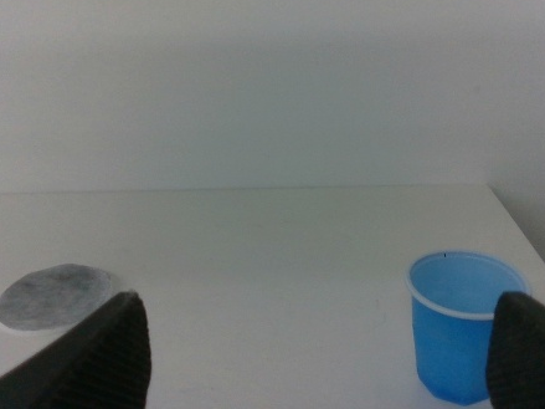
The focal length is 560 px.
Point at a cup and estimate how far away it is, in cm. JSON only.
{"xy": [457, 280], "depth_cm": 36.1}
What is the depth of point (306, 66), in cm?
59.5
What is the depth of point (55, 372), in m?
0.084
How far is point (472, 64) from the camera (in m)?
0.592
